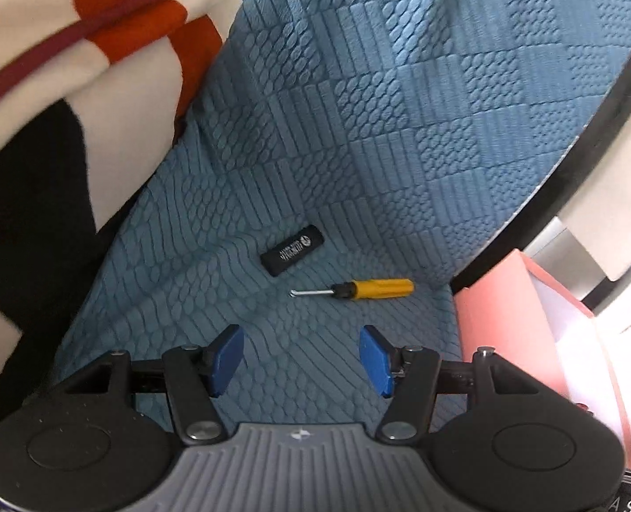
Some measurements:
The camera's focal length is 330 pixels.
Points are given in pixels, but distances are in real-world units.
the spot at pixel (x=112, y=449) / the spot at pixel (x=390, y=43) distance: 0.310 m.
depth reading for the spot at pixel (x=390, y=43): 0.237 m.
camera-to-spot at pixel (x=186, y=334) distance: 0.227 m.
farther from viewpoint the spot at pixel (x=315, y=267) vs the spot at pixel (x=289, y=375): The spot at pixel (x=315, y=267).
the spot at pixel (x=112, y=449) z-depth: 0.046 m.
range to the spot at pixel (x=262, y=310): 0.274 m.
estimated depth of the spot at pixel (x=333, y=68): 0.254 m.
